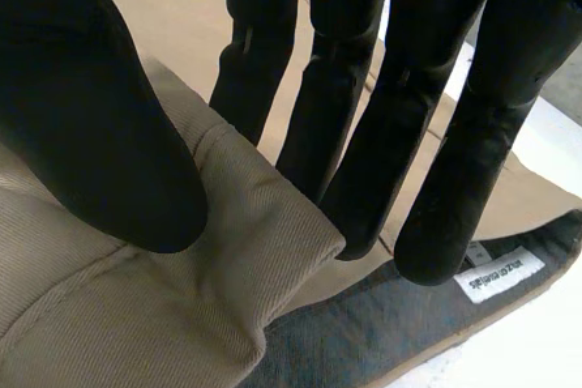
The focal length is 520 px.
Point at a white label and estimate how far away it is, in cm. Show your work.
Position in the image: (500, 276)
Endpoints: (494, 260), (507, 288)
Apparent span = √((507 − 494)² + (288 − 260)²) = 31 px
Actual span ≈ 1.6 cm
Depth = focal length × actual span / apparent span = 520 × 1.6 / 31 = 26.8 cm
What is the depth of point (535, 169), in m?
0.425
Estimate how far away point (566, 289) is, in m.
0.289
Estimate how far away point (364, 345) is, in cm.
17.8
